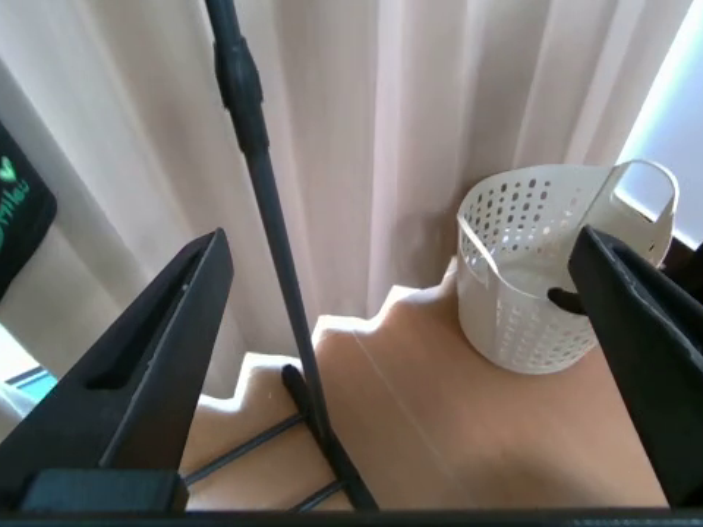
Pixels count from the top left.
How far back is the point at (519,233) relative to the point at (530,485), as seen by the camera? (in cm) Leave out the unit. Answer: 25.6
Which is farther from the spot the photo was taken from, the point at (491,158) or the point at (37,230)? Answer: point at (491,158)
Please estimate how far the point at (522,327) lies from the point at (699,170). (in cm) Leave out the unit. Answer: 62.5
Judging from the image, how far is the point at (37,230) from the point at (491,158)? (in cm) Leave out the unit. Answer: 81.2
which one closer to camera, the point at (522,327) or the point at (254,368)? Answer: point at (522,327)
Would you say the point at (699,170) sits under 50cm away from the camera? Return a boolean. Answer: false
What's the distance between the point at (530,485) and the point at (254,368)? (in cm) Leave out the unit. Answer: 64.1
